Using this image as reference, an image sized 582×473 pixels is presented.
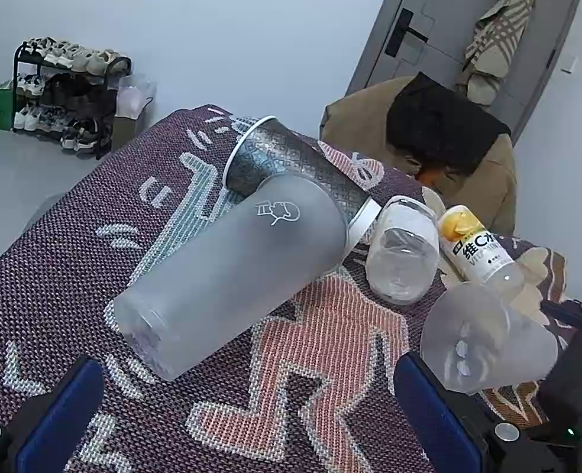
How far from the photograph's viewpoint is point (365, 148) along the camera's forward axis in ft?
3.23

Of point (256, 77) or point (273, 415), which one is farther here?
point (256, 77)

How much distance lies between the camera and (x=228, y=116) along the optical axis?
0.47 m

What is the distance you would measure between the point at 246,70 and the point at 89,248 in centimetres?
155.6

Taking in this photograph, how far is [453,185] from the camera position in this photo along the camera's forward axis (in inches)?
34.96

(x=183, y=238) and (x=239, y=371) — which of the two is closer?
(x=239, y=371)

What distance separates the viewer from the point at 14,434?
0.184 feet

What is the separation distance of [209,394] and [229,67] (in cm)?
164.3

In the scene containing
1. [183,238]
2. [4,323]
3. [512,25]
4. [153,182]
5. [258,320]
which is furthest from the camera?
[512,25]

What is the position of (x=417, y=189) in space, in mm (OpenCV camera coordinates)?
(178, -66, 486)

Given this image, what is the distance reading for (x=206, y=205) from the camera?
0.33 metres

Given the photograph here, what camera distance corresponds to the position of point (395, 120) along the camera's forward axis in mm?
938

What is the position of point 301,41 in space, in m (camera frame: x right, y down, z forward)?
(0.068, -0.875, 1.466)

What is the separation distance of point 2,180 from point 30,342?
1.66 metres

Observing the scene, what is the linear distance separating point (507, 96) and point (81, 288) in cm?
188.3

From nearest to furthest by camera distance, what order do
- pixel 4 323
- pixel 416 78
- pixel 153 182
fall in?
pixel 4 323, pixel 153 182, pixel 416 78

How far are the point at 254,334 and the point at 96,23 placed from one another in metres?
1.90

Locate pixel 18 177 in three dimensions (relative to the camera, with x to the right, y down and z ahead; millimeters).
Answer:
(-1254, -300, 1328)

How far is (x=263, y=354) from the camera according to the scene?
0.23 meters

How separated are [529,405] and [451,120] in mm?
784

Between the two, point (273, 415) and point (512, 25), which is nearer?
point (273, 415)

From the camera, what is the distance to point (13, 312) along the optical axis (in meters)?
0.16

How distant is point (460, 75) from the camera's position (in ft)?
4.63
